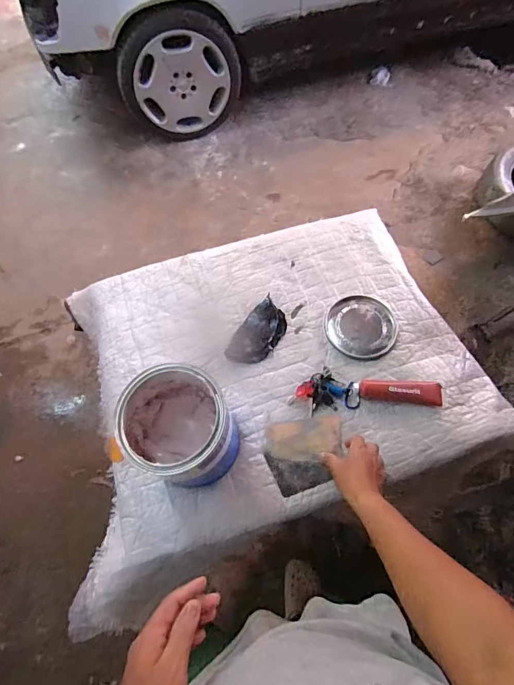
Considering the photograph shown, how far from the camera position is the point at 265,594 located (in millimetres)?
1349

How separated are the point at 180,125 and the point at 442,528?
2.320 meters

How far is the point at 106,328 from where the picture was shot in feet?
2.935

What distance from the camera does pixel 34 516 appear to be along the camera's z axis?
1506mm

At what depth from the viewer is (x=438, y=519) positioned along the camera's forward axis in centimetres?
144.2

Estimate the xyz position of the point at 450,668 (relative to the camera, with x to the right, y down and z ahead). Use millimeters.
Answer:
(192, 323, 404)

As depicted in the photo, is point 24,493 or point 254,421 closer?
point 254,421

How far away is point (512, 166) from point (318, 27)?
4.196ft

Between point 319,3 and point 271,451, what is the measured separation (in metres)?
2.355

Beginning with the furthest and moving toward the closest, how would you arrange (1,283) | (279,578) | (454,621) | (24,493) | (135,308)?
(1,283) > (24,493) > (279,578) > (135,308) > (454,621)

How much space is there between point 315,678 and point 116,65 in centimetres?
245.3

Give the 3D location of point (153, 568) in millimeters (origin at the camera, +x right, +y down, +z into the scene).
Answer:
(-182, 395, 712)

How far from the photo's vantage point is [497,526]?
1.353 meters

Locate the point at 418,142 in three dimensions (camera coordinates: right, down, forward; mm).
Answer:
(888, -1102, 2180)

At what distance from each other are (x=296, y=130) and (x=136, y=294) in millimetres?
1864

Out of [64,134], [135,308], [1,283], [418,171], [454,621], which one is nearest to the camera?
[454,621]

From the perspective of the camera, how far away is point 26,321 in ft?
5.861

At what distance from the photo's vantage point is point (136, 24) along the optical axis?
6.186 feet

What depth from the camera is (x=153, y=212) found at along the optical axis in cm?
211.0

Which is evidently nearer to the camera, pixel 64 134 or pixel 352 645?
pixel 352 645

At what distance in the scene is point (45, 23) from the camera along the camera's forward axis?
6.104 ft

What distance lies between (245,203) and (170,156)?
59.6 cm

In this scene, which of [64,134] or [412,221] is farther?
[64,134]
